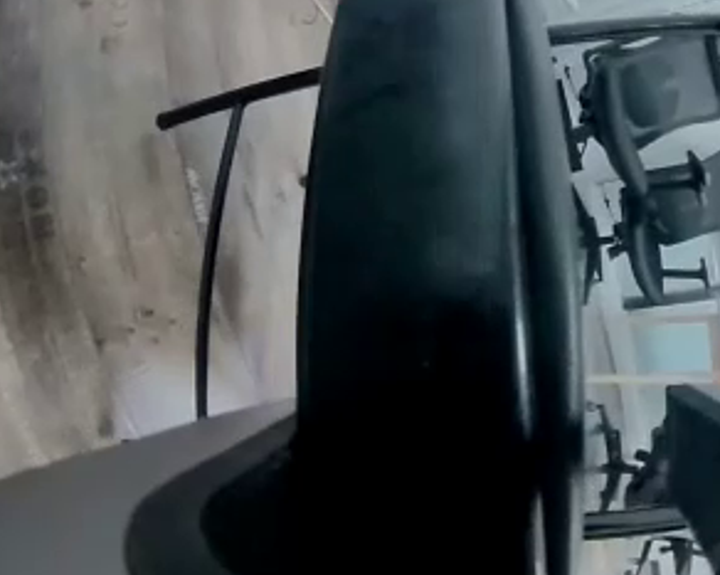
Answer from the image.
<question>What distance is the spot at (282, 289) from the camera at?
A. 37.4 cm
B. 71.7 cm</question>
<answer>B</answer>
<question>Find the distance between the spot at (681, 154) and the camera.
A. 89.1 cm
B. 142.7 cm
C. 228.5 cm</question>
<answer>B</answer>
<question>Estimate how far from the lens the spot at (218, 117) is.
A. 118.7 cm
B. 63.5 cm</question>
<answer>B</answer>
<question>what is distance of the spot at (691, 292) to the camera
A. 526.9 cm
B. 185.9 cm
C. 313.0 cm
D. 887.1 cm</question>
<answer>B</answer>
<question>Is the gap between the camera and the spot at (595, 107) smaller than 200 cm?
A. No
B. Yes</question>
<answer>B</answer>
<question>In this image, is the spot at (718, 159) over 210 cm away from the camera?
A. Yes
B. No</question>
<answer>B</answer>
